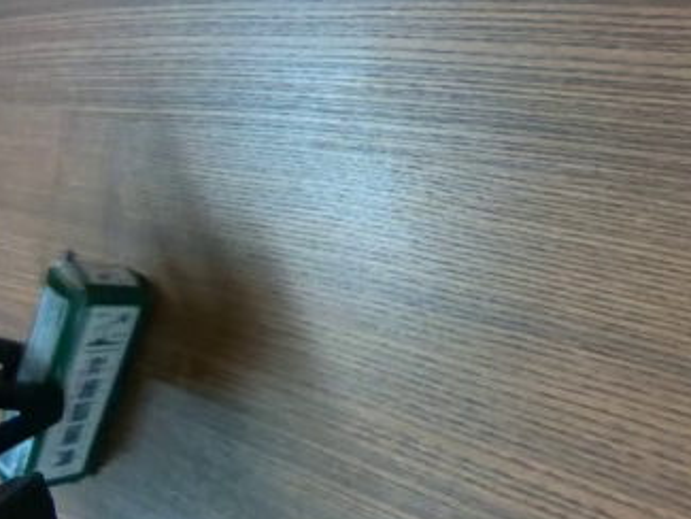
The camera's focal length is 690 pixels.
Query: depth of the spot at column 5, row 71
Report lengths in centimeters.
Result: Roughly 35.1 cm from the viewpoint.
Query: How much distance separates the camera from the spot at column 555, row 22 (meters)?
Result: Looks like 0.205 m.
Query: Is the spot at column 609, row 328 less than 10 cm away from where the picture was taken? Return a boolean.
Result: False
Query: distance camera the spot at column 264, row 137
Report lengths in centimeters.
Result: Looks like 26.4 cm.
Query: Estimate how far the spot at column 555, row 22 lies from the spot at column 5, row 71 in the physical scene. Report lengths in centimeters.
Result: About 27.5 cm, straight-line.
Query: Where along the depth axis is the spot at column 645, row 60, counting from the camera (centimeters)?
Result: It's about 19.1 cm away.
